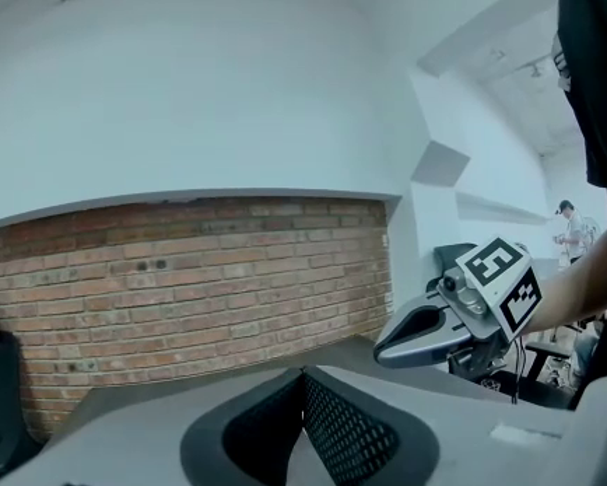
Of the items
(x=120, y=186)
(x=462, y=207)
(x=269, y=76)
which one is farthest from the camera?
(x=462, y=207)

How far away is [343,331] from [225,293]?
1.864 ft

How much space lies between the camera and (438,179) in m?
1.01

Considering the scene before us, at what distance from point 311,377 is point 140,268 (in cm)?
81.8

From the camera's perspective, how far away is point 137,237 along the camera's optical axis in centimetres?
65.9

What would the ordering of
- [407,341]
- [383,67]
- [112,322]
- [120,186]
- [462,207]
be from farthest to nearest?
[462,207] → [383,67] → [112,322] → [120,186] → [407,341]

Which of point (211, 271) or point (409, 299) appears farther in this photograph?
point (409, 299)

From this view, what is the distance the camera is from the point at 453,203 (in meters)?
1.07

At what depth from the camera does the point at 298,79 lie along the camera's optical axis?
2.694 feet

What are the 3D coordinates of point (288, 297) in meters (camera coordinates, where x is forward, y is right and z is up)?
(0.861, -0.062, -0.228)

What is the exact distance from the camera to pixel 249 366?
75.4 cm

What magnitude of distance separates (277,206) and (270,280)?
310mm

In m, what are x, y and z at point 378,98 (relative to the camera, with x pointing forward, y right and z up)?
(1.016, 0.407, 0.800)

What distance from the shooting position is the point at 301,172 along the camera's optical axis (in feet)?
2.57

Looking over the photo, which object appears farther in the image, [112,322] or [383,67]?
[383,67]

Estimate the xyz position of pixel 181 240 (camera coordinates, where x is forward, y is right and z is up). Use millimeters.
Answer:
(722, -454, 15)

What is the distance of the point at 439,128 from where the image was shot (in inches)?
33.43

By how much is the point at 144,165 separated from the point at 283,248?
0.59 m

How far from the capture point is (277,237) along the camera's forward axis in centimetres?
86.8

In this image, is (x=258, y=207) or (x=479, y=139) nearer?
(x=258, y=207)

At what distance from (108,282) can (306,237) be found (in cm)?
80.7

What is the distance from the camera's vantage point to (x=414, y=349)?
18.6 cm

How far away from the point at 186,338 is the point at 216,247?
14.39 inches
